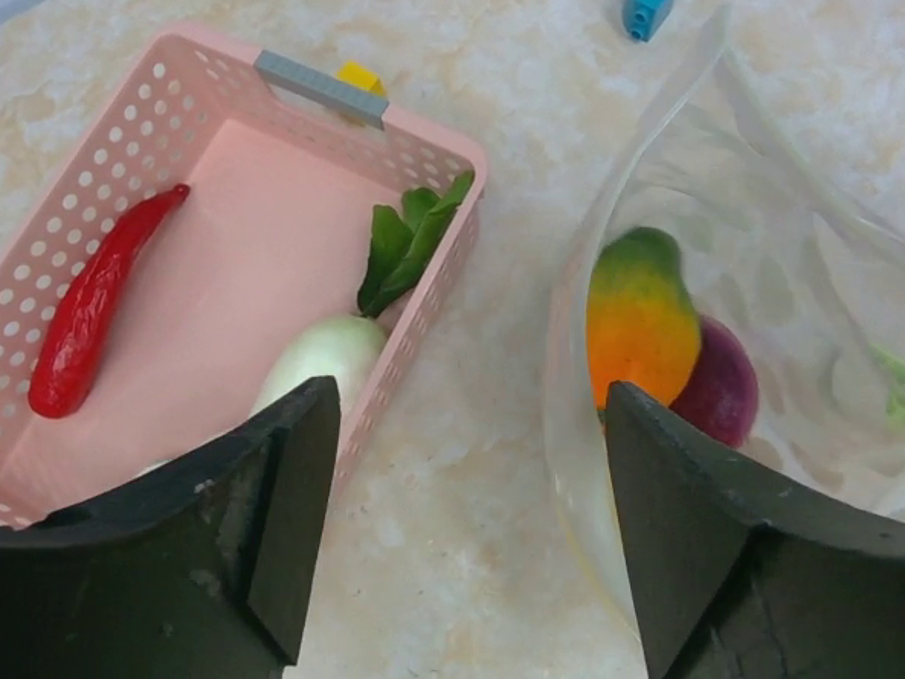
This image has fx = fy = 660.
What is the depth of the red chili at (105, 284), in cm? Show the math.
Actual size ≈ 13.8 cm
Edges: (41, 413), (148, 199)
Size in pixels = √((148 − 41)² + (413 − 199)²) = 239 px
Distance = focal length × actual size / size in pixels = 660 × 13.8 / 239 = 38.1 cm
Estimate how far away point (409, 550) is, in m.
0.362
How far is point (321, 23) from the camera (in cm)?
45.6
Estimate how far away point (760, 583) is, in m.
0.068
